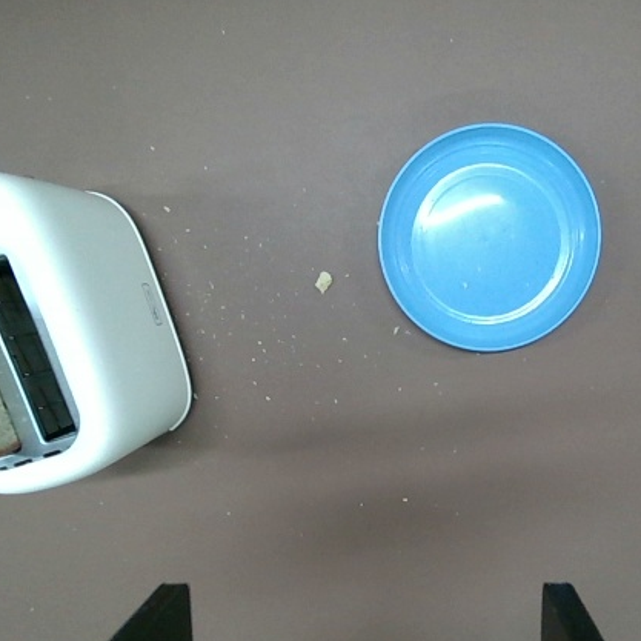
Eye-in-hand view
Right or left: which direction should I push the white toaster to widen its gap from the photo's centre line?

left

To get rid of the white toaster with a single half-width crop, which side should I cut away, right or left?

left

